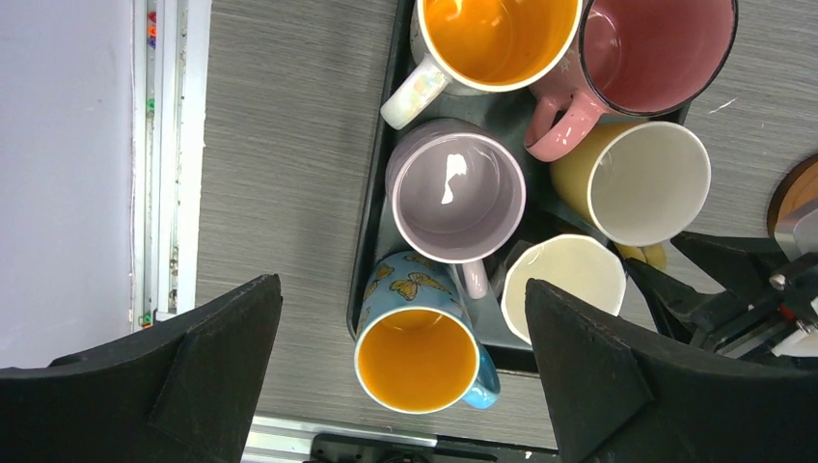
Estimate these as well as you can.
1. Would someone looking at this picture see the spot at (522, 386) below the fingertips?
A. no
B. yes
B
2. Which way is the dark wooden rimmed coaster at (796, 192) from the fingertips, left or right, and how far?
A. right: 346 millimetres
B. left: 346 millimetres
A
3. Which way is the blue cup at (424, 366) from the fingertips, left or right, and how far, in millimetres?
right: 15 millimetres
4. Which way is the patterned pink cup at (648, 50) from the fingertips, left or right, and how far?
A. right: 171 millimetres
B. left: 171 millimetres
A
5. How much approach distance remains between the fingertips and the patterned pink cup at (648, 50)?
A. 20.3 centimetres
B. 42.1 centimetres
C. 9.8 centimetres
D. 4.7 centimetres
A
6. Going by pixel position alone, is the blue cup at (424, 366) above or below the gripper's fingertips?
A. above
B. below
B
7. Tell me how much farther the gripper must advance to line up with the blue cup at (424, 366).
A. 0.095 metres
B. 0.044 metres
B
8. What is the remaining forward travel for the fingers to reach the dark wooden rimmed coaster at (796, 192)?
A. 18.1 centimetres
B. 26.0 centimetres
A
